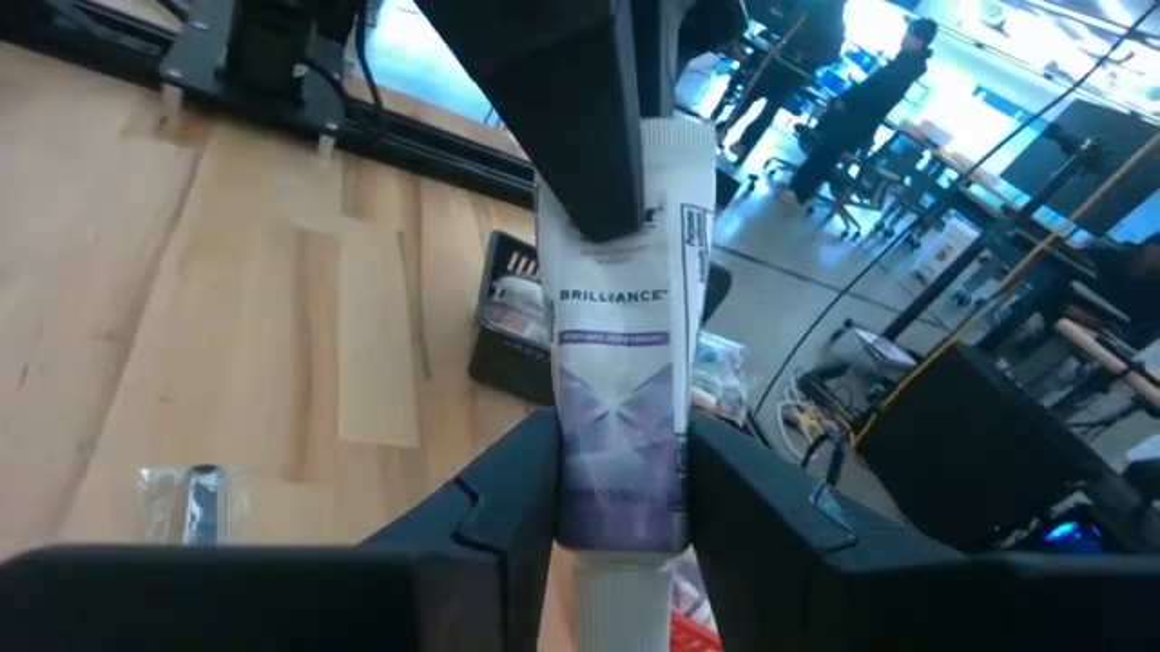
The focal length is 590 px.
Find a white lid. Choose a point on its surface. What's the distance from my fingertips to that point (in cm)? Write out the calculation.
Where the fingertips would meet: pixel (632, 428), depth ~ 10.9 cm
White lid: pixel (622, 582), depth ~ 9.5 cm
Ahead = object depth - fingertip depth = 9.5 - 10.9 = -1.4 cm
Right of the fingertips ~ -0.3 cm
Down from the fingertips ~ 2.3 cm
Straight-line distance = sqrt(ahead**2 + right**2 + down**2) = sqrt((-1.4)**2 + (-0.3)**2 + 2.3**2) = 2.7 cm
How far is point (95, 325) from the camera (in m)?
0.270
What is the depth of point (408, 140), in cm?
53.9
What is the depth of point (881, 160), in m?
4.543
